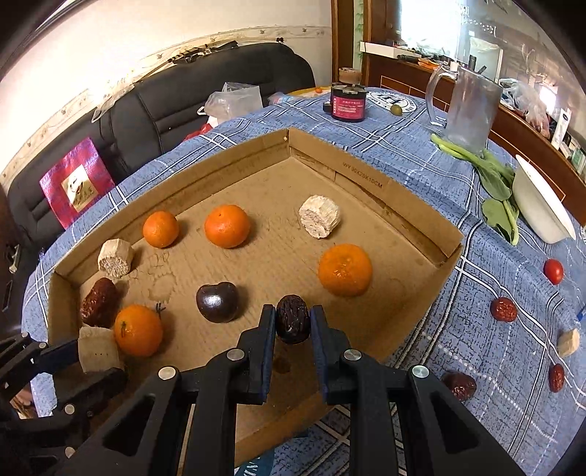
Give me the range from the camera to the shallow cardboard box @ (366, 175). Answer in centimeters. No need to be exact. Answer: 17 centimeters
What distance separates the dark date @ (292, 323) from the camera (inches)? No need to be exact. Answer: 5 inches
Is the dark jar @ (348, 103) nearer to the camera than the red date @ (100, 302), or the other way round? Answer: The red date
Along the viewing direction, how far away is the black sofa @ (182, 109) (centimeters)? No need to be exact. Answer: 76 centimeters
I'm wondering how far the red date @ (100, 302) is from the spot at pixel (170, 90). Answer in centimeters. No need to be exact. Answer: 102 centimeters
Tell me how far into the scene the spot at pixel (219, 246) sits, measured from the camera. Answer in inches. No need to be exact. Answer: 7 inches
